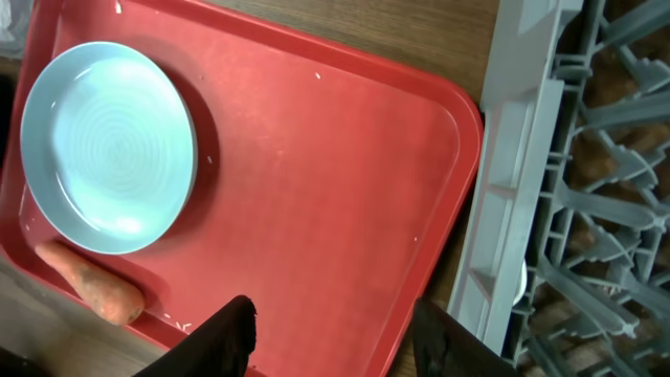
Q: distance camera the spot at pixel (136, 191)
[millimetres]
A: 312 millimetres
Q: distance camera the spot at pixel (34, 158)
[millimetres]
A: 316 millimetres
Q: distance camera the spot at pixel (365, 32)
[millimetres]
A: 262 millimetres
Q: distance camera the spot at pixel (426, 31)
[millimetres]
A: 253 millimetres
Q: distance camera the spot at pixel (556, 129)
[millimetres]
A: 227 millimetres
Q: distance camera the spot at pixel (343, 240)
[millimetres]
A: 278 millimetres
